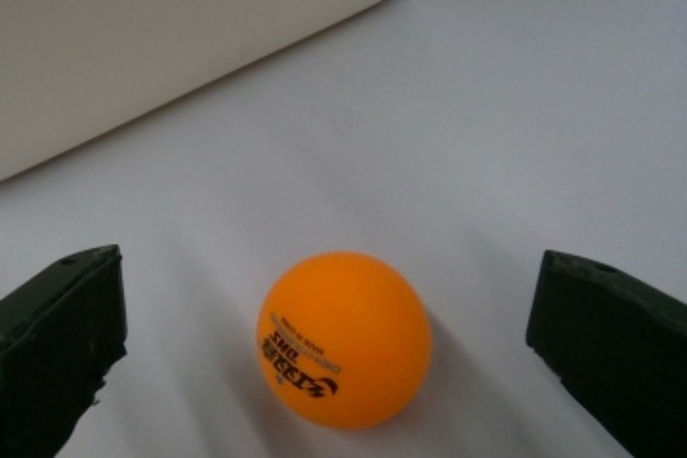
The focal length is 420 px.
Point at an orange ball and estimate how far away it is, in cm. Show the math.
Position in the image: (344, 327)
Edge pixels: (343, 252), (343, 426)
Apparent size = 426 − 252 = 174 px
Physical size ≈ 3.7 cm
Distance = focal length × physical size / apparent size = 420 × 3.7 / 174 = 8.9 cm
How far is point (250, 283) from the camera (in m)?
0.13
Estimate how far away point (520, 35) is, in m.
0.19
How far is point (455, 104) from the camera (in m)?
0.17
